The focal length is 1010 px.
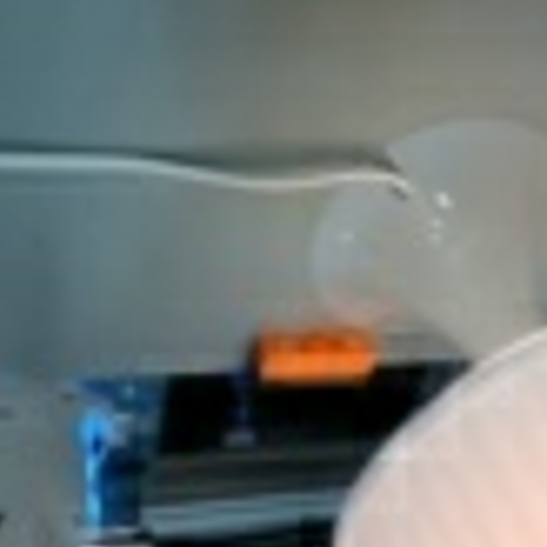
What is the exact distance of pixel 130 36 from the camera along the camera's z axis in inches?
14.28

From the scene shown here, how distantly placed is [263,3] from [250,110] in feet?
0.150

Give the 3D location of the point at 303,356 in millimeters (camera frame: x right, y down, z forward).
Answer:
(15, 40, 489)

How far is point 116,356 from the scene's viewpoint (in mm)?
469

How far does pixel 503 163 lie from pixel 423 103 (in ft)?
0.176

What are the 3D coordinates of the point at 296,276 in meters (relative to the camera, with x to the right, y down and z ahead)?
(0.011, 0.002, 0.463)

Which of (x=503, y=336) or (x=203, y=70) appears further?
(x=503, y=336)

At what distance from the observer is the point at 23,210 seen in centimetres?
40.4

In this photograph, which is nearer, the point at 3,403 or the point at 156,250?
the point at 156,250

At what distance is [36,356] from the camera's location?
0.457 m

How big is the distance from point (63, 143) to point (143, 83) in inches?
1.54

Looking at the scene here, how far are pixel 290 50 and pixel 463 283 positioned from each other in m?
0.143

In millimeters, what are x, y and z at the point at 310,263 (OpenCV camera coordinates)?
(17, -5, 459)

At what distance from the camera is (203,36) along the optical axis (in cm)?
37.0

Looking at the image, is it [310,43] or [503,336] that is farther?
[503,336]

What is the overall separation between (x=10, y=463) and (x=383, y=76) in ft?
0.880

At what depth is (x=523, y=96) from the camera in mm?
426

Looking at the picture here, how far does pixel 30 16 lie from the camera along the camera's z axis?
349 mm

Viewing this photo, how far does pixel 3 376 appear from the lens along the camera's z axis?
0.460 m

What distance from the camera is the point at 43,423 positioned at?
532mm

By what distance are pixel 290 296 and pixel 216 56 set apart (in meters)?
0.135
